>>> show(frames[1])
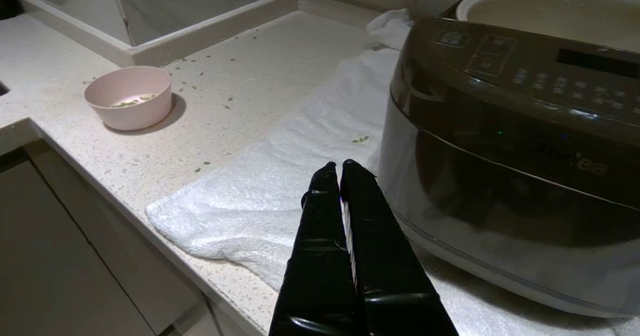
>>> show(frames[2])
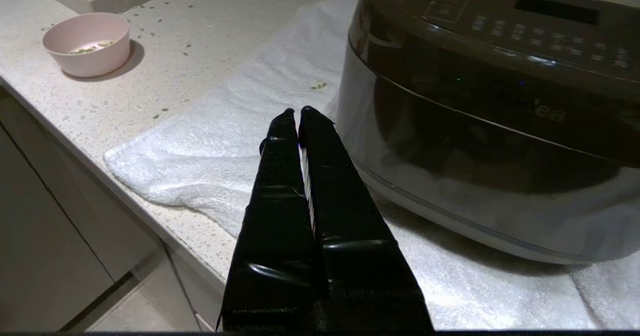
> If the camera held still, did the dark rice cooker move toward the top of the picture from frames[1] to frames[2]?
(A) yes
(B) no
(A) yes
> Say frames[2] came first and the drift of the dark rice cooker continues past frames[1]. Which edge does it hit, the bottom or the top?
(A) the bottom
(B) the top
(A) the bottom
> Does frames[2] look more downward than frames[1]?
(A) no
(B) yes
(B) yes
